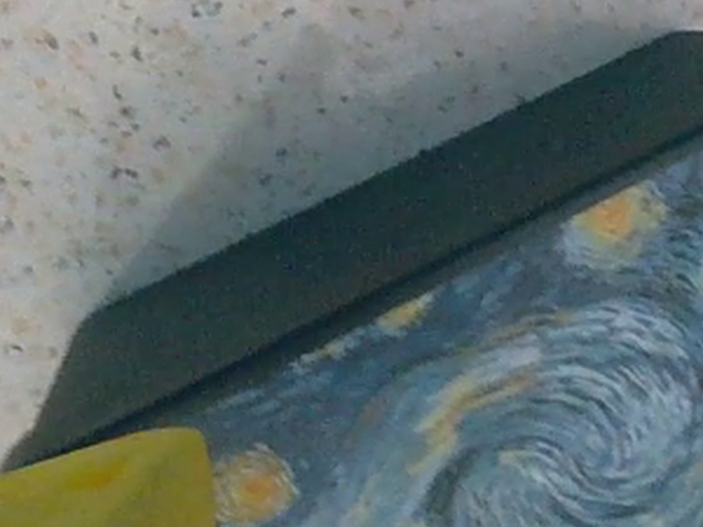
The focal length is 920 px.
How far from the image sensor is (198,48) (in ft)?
0.647

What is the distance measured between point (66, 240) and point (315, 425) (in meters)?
0.089

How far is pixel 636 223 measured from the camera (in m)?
0.141

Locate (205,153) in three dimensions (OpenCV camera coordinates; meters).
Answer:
(-0.032, -0.025, 0.204)

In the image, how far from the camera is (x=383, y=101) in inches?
8.10

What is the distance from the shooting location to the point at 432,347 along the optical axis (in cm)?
14.2

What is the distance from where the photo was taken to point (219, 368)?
0.141m

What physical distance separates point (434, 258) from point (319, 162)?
0.073m

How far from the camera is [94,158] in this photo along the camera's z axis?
201mm

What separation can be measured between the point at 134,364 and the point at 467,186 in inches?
2.63

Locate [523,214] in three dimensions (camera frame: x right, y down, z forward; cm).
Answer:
(2.7, -0.8, 14.0)

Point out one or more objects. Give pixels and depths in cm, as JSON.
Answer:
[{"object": "box lid", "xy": [633, 385], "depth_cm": 14.9}]

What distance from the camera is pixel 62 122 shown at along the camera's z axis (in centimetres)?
19.8

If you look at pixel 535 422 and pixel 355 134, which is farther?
pixel 355 134

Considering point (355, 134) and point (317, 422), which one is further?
point (355, 134)

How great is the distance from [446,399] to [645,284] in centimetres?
3.7

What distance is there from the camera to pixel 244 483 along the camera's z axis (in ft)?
0.470
